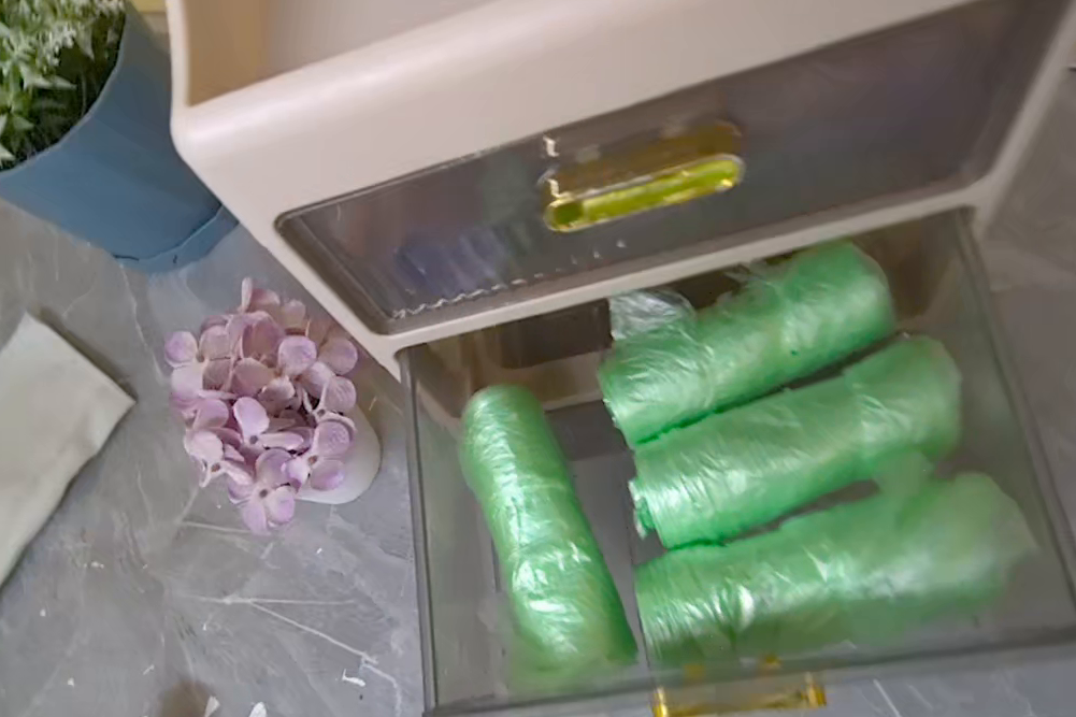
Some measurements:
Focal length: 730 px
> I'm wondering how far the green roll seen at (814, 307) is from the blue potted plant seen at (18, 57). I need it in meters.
Approx. 0.383 metres.
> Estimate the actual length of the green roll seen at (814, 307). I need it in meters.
Approx. 0.099 metres.
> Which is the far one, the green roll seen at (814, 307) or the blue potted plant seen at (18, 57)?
The blue potted plant.
